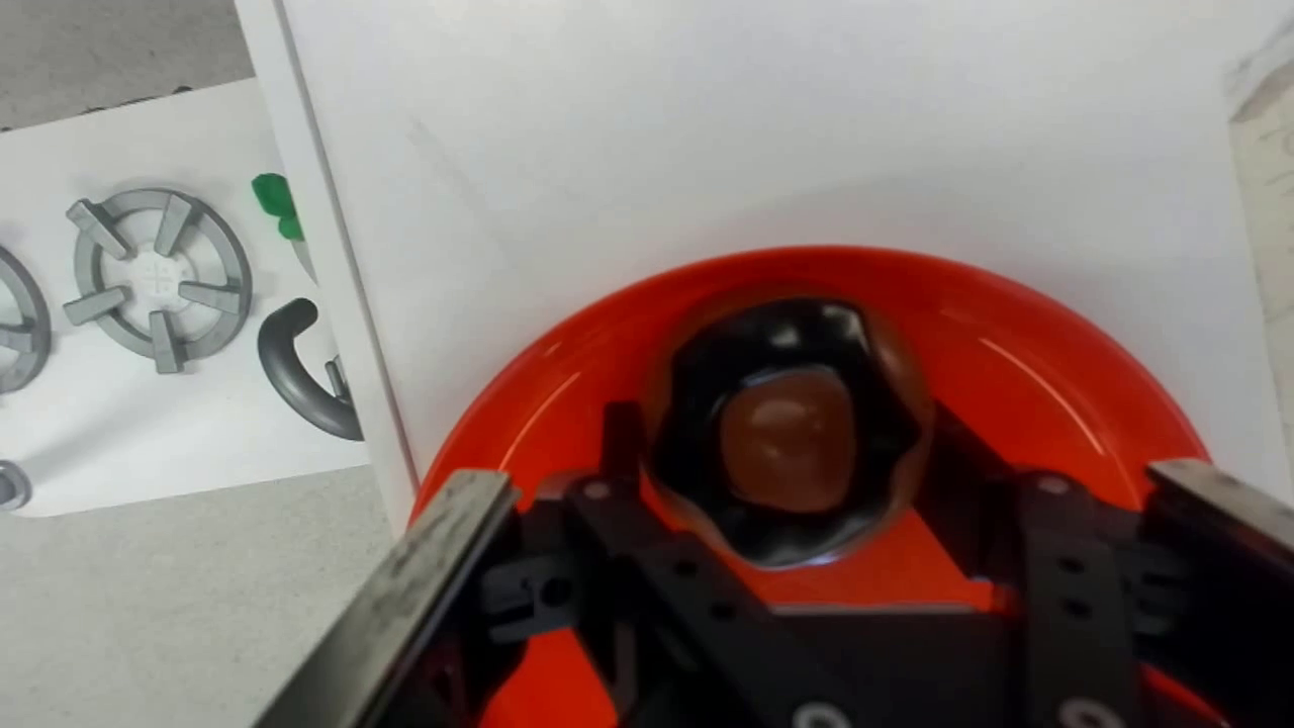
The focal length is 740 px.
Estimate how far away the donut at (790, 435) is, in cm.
14.6
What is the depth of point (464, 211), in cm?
17.2
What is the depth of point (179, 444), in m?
0.607
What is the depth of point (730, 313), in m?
0.144
